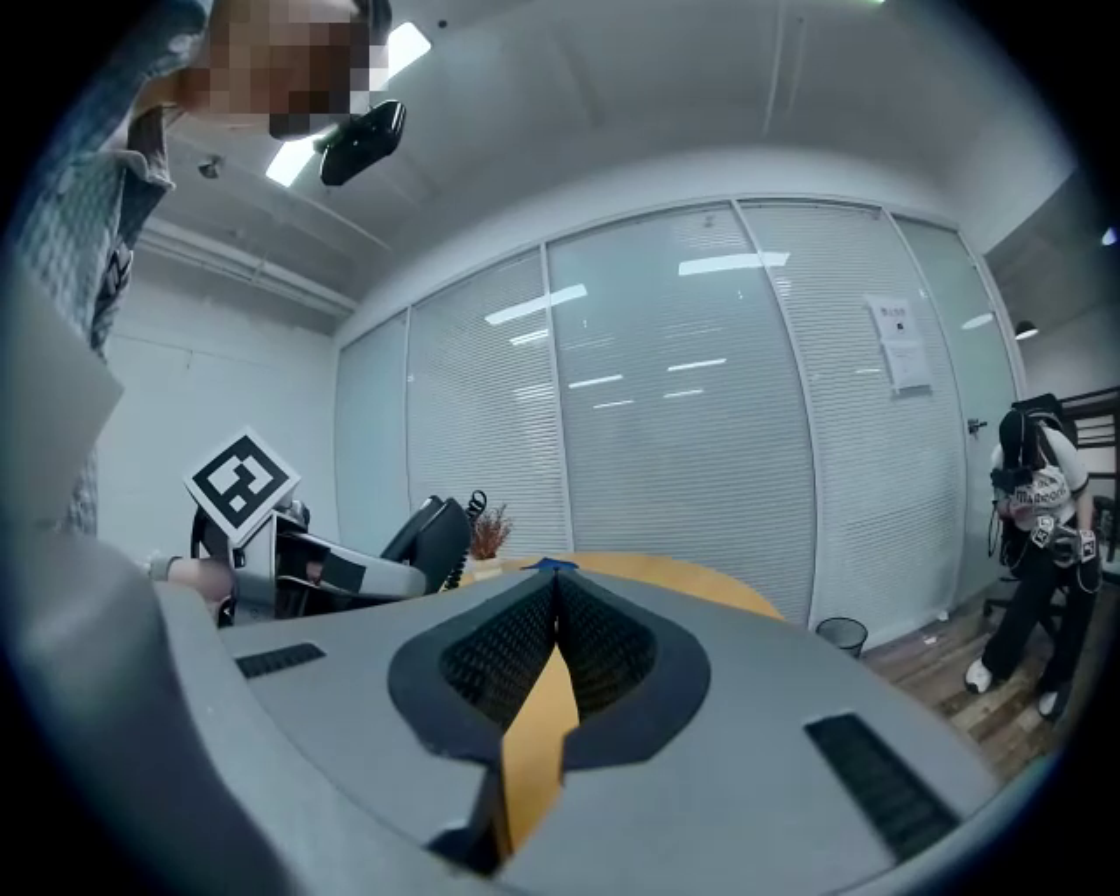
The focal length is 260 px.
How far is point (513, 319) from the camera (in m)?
1.310
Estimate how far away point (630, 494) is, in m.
1.069
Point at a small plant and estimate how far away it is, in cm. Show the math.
Position in the image: (492, 527)
Edges: (488, 559), (494, 512)
Apparent span = √((494 − 488)² + (559 − 512)²) = 47 px
Physical span ≈ 15.0 cm
Depth = focal length × physical span ÷ apparent span = 260 × 15.0 ÷ 47 = 83.0 cm
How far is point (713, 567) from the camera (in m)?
0.934
